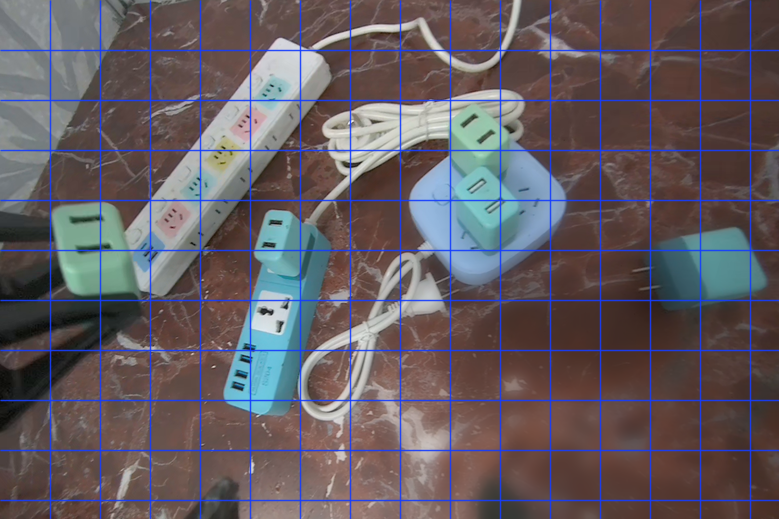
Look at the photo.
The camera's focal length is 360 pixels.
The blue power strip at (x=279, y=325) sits 23 cm from the gripper's fingertips.
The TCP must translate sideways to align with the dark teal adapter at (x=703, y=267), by 22 cm to the right.
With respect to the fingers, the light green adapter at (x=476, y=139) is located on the right.
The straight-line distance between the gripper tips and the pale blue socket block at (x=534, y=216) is 24 cm.
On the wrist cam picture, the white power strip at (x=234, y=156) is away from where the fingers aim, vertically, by 4 cm up.
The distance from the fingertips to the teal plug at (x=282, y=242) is 21 cm.
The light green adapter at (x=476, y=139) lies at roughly 24 cm from the camera.
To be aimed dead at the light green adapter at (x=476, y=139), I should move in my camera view up.
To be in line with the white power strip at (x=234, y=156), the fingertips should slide 12 cm to the left.
